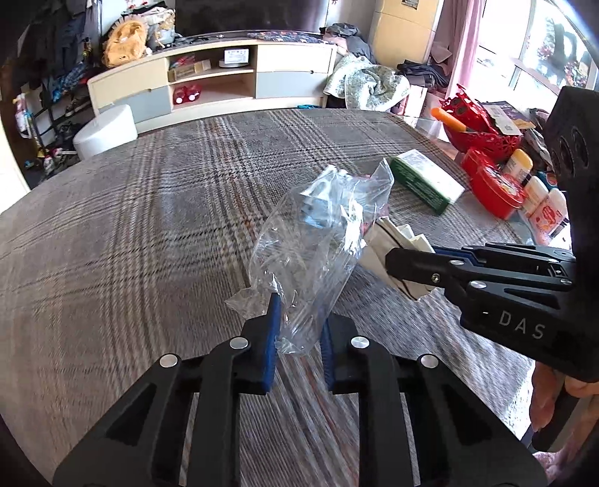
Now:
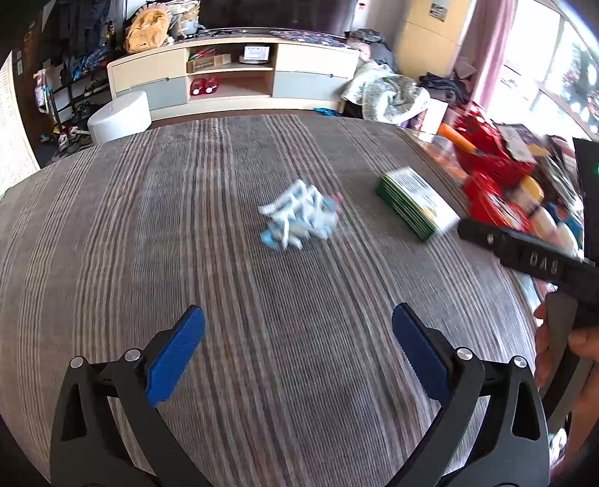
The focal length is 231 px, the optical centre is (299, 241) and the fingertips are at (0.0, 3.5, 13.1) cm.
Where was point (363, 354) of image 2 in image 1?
[414, 317]
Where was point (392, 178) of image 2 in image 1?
[402, 159]
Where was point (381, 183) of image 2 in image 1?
[392, 165]
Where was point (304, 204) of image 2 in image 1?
[337, 186]
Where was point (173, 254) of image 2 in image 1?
[211, 247]
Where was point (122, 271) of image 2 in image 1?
[155, 272]
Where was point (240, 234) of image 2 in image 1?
[278, 220]
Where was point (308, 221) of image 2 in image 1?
[343, 202]
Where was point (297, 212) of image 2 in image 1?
[332, 195]
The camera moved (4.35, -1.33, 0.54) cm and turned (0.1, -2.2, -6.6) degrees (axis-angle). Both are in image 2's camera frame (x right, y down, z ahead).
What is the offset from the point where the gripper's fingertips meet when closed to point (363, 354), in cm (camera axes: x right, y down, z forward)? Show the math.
Same point in image 1: (414, 317)
Lens distortion: too large to triangulate
Depth by eye ≈ 15.3 cm
Right of the camera ≈ 4.7 cm
Down from the camera ≈ 8.4 cm
Offset = (right, down, depth) − fingertips = (4.7, 8.4, 15.3) − (0.0, 3.5, 13.1) = (4.7, 4.9, 2.2) cm
Between the fingers? no
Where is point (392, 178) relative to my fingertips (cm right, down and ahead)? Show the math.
Same point in image 1: (402, 159)
Lens distortion: too large to triangulate
Depth by eye ≈ 25.0 cm
Right of the camera ≈ 10.9 cm
Down from the camera ≈ -7.3 cm
Offset = (right, down, depth) − fingertips = (10.9, -7.3, 25.0) − (0.0, 3.5, 13.1) = (10.9, -10.8, 11.9) cm
Between the fingers? no
